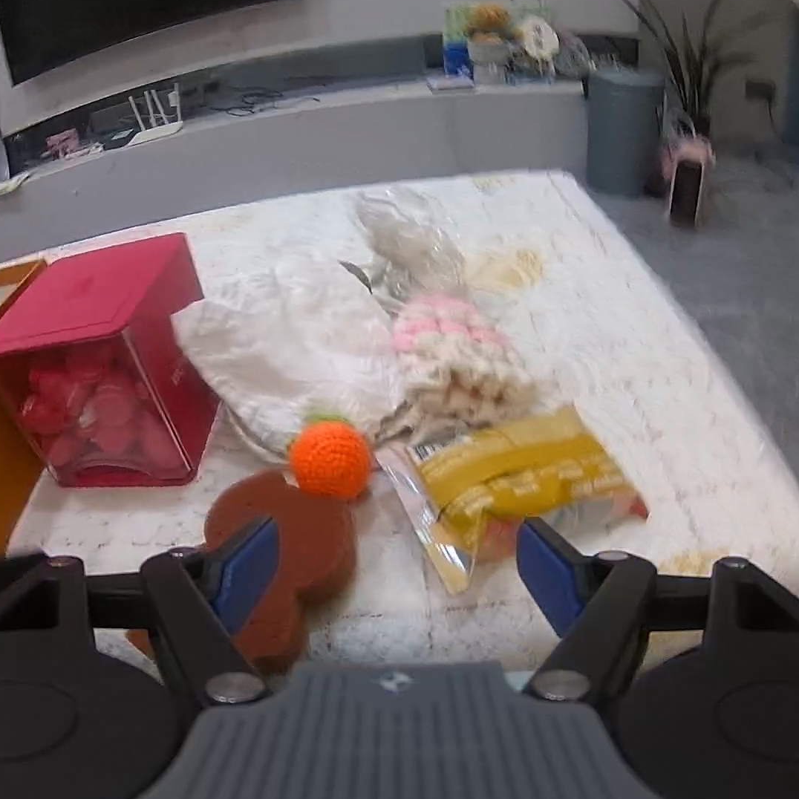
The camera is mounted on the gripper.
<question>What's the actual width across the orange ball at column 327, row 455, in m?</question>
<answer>0.041 meters</answer>
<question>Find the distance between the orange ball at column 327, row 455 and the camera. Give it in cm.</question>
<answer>26.9 centimeters</answer>
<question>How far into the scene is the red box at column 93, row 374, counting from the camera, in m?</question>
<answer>0.271 meters</answer>
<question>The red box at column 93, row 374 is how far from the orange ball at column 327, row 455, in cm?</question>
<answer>13.7 centimeters</answer>
